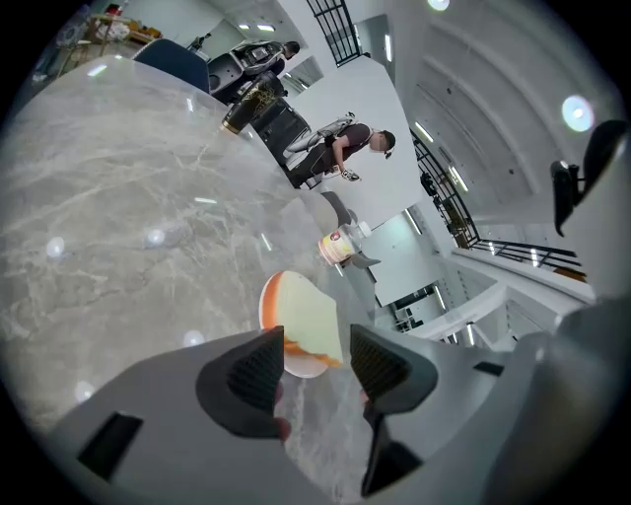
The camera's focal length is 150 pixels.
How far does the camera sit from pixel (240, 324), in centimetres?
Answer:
13.1 centimeters.
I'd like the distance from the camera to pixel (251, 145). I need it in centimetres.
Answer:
40.2 centimeters.
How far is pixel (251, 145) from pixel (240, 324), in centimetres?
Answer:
52.1 centimeters.
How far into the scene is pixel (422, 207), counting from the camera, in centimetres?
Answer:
328.4 centimeters.
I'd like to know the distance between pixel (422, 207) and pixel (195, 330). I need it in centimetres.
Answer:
441.7 centimeters.
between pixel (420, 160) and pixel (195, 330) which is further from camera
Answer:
Pixel (420, 160).
